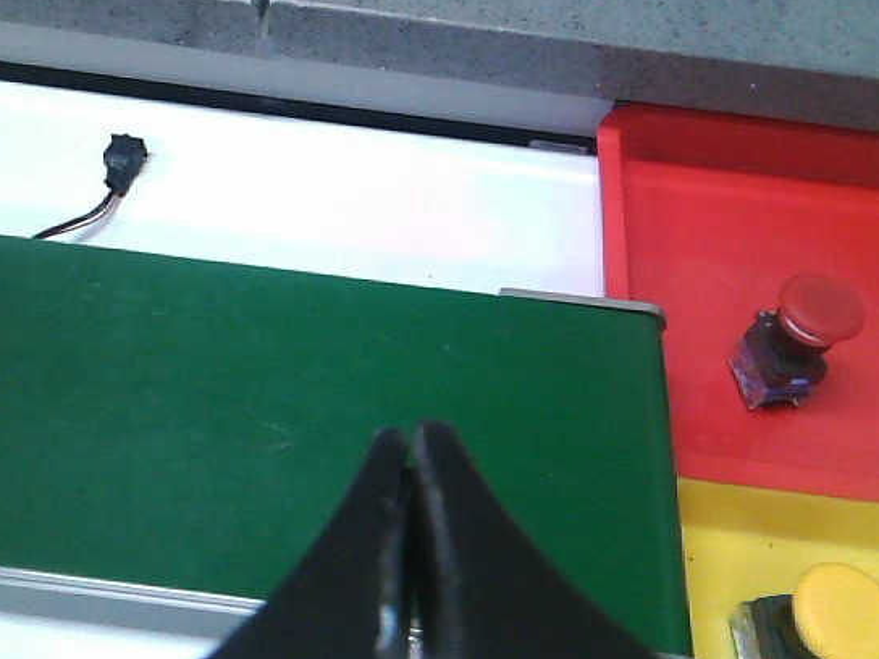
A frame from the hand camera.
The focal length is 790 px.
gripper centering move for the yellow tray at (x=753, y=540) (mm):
right by 161 / down by 182
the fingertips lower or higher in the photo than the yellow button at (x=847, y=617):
higher
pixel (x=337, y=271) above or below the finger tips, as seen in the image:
above
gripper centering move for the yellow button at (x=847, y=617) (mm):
right by 154 / down by 146
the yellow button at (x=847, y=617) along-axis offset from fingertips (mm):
129
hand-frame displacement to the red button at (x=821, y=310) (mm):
right by 187 / down by 75 / forward by 243
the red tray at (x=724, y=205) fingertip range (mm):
449
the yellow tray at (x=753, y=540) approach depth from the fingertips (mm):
215
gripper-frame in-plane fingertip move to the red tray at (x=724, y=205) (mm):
right by 198 / down by 69
